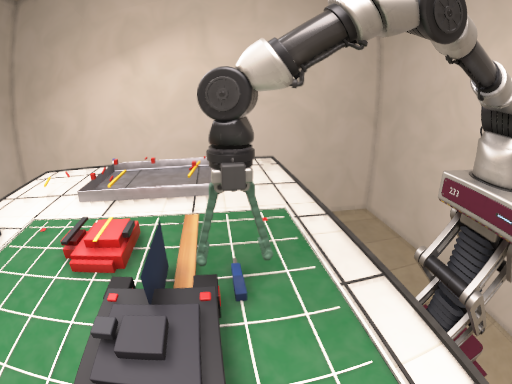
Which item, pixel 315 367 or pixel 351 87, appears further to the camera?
pixel 351 87

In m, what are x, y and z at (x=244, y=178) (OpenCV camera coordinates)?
(-0.015, -0.018, 0.331)

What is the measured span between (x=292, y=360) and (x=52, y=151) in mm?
2595

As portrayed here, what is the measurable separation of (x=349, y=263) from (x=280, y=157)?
1830 mm

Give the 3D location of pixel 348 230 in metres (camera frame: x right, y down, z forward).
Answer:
(0.242, 0.101, 0.630)

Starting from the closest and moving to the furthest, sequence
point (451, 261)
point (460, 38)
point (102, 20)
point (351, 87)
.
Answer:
point (460, 38) → point (451, 261) → point (102, 20) → point (351, 87)

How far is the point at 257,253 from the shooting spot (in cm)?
54.8

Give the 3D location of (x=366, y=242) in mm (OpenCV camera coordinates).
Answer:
(941, 430, 1996)

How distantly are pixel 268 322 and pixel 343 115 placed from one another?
224.5cm

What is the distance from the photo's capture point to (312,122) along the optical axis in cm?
221.5

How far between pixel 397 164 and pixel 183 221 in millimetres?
2073

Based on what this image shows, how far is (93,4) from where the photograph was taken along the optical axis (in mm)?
1469

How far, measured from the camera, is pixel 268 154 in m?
2.252

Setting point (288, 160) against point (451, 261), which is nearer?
point (451, 261)

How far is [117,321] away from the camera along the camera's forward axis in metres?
0.257

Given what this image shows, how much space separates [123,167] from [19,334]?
40.93 inches

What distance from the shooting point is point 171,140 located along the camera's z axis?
2057 mm

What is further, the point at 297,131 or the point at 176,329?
the point at 297,131

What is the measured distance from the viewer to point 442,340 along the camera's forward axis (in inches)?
11.03

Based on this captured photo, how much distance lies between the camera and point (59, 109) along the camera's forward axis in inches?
68.51

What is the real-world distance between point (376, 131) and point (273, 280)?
2.372m

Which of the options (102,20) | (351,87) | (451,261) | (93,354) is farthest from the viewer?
(351,87)

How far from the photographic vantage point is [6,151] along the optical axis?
1568 millimetres
